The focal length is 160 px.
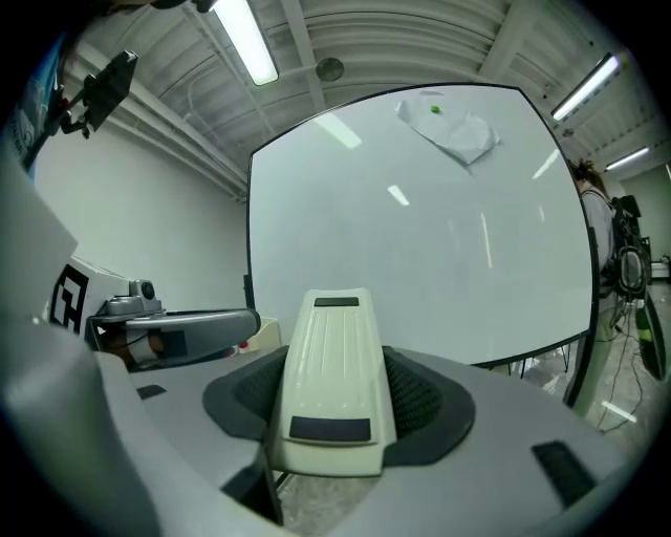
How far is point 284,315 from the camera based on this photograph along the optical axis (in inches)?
20.41

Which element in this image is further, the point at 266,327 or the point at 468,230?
the point at 266,327

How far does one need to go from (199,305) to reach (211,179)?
5.330 feet

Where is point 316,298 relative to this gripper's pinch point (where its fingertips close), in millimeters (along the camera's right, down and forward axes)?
(-8, -30, 10)

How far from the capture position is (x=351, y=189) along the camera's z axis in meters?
0.43

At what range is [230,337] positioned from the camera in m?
0.11

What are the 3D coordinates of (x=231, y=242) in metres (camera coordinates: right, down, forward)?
(-1.592, -0.373, 2.146)

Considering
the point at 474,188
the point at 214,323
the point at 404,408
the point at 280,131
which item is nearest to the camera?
the point at 404,408

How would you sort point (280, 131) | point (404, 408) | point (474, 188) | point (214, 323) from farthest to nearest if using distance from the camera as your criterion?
point (280, 131) → point (474, 188) → point (214, 323) → point (404, 408)

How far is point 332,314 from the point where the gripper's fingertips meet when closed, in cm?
2.1

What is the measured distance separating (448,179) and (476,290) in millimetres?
287

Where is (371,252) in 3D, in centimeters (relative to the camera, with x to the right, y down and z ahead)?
(9.3, -4.0, 41.0)

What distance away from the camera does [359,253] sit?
1.386 feet

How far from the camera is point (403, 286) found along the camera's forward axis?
37.9cm

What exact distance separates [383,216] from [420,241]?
0.381ft

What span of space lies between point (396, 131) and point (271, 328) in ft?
2.44

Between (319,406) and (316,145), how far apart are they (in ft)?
2.16

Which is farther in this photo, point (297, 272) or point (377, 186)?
point (297, 272)

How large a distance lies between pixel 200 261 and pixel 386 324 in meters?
2.17

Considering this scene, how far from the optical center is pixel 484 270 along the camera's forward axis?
0.30m

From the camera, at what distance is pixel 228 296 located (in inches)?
77.63

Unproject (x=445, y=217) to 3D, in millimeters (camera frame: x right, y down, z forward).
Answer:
(269, -123, 339)

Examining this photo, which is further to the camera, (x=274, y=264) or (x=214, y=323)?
(x=274, y=264)

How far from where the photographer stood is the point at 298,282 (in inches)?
19.58

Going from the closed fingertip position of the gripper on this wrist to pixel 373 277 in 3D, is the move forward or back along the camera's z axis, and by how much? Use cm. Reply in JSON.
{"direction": "forward", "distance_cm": 30.1}

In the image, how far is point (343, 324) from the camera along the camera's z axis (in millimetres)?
103

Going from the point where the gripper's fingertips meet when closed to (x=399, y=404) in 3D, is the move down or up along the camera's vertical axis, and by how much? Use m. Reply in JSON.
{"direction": "down", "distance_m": 0.026}
